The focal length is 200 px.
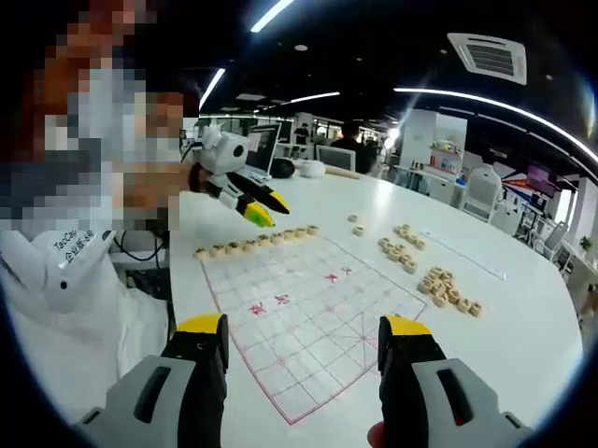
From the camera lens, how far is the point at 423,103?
12.202 ft

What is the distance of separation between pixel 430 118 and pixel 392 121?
1128mm

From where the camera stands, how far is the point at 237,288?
0.25 metres

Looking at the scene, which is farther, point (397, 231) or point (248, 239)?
point (397, 231)

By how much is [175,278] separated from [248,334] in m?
0.15

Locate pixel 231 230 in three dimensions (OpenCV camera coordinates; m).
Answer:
(-0.157, 0.011, 0.409)

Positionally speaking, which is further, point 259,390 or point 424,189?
point 424,189

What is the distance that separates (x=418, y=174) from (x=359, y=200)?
3.37 m

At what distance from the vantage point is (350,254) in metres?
0.36

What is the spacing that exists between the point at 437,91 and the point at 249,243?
460.2cm

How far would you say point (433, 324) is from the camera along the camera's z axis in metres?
0.20

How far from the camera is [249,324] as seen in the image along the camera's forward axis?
203mm

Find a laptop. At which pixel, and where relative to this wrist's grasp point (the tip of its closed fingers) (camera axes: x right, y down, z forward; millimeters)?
(253, 159), offset (-263, -390, 809)

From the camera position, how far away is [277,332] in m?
0.20

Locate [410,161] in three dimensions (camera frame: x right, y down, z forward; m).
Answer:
(2.759, -1.651, 4.343)

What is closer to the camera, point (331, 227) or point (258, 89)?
point (331, 227)

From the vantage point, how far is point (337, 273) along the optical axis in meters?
0.31

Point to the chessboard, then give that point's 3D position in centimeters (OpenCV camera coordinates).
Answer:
(299, 318), at (-0.5, 11.4, 22.0)

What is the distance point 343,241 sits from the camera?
0.41 meters
